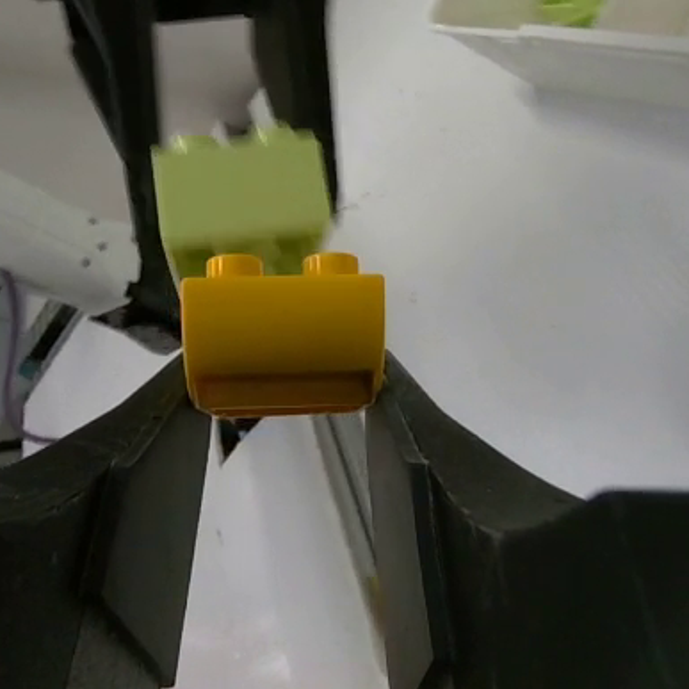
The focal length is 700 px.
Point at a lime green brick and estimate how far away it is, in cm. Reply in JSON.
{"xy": [251, 196], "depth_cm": 13.0}
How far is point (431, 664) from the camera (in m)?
0.07
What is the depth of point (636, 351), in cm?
36.4
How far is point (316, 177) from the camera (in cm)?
13.3
